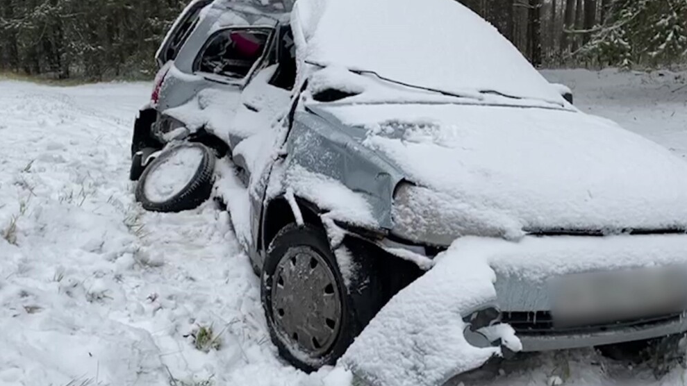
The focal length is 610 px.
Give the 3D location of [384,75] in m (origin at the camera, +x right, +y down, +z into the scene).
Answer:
(0.21, -0.60, 3.08)

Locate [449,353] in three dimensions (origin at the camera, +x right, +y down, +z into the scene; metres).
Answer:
(0.33, 0.51, 1.92)

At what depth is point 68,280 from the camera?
9.58ft

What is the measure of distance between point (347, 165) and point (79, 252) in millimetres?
1781

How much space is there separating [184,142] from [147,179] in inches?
15.8

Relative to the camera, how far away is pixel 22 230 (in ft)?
10.9

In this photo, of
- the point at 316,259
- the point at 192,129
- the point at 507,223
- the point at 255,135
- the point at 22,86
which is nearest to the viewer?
the point at 507,223

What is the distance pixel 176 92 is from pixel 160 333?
285 cm

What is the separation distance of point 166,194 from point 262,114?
1.20m

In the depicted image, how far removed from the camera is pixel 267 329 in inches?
116

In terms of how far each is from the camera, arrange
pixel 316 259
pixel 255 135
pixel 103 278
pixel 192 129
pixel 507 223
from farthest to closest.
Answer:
1. pixel 192 129
2. pixel 255 135
3. pixel 103 278
4. pixel 316 259
5. pixel 507 223

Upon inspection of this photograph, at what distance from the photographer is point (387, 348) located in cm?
205

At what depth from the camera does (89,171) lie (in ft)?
17.0

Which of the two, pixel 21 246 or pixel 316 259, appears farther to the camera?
pixel 21 246

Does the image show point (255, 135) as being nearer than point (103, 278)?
No

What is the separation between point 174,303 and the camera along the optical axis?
3026 millimetres

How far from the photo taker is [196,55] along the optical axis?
509 cm

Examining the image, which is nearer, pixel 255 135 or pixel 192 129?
pixel 255 135

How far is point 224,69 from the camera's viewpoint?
5.25 meters

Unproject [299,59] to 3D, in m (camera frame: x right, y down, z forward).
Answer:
(-0.23, -0.71, 3.23)

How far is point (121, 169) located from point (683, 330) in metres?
4.75

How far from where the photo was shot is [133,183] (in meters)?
5.14

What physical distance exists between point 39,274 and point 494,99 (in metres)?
2.41
